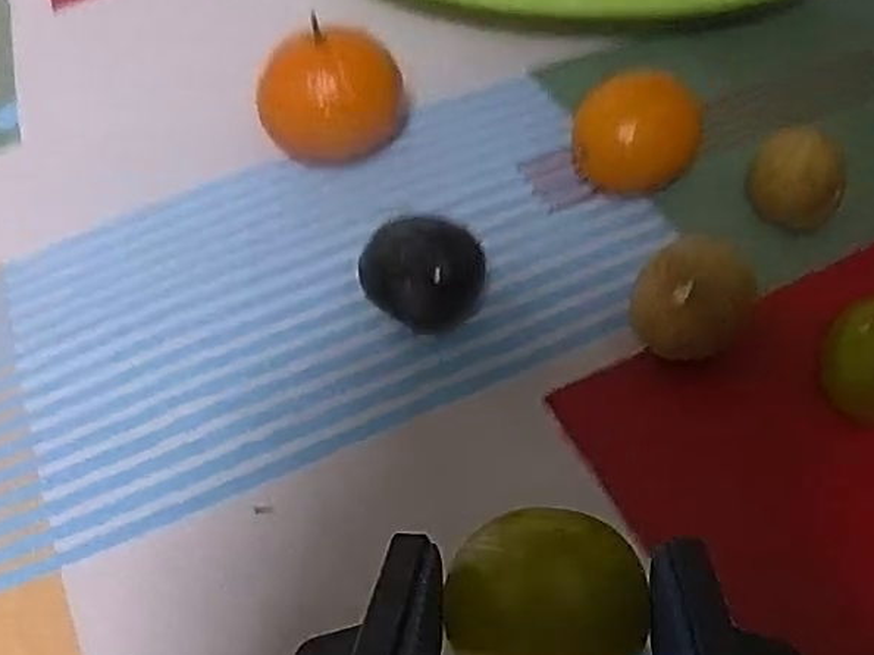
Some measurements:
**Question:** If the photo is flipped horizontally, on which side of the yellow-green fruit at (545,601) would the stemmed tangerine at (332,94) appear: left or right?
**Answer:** right

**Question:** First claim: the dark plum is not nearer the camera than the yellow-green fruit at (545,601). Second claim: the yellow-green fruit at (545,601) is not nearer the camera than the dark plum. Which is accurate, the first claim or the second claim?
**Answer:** the first claim

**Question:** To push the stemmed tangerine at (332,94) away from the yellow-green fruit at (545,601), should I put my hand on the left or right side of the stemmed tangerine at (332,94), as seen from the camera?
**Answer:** right

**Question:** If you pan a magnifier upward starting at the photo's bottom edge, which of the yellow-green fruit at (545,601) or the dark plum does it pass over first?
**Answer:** the yellow-green fruit

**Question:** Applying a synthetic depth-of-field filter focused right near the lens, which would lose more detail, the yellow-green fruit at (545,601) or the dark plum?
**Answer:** the dark plum

